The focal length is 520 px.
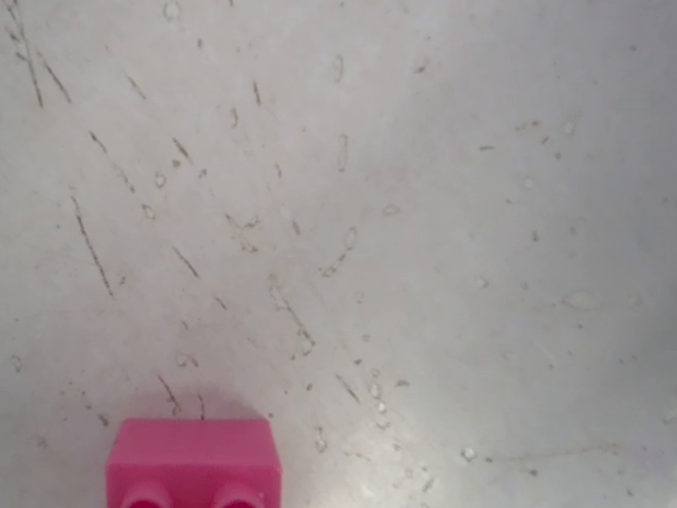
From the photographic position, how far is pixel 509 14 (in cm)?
11.1

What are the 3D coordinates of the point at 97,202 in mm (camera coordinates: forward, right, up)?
(95, -47, 10)

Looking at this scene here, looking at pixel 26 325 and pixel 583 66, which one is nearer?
pixel 26 325

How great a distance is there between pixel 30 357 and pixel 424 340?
8.1 centimetres

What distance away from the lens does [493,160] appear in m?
0.113

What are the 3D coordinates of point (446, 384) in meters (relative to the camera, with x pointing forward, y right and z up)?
(0.115, 0.020, -0.026)

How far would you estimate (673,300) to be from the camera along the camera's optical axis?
4.85 inches

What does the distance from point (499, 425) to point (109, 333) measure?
0.083 m

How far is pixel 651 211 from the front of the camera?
120 mm

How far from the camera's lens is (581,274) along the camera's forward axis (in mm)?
119

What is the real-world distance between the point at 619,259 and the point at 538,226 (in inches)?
0.68

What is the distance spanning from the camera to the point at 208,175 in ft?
0.328

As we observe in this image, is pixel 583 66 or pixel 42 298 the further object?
pixel 583 66

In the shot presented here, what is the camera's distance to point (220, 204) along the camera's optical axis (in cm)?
10.1

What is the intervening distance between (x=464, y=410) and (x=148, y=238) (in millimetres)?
73

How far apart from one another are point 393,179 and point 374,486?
0.060 metres

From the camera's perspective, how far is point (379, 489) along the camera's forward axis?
0.373ft

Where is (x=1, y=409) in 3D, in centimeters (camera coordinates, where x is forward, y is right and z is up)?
(9.3, -7.0, -3.0)

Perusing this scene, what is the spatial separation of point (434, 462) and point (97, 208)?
0.281ft

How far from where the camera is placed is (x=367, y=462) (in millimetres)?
112

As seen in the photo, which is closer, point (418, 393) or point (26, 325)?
point (26, 325)
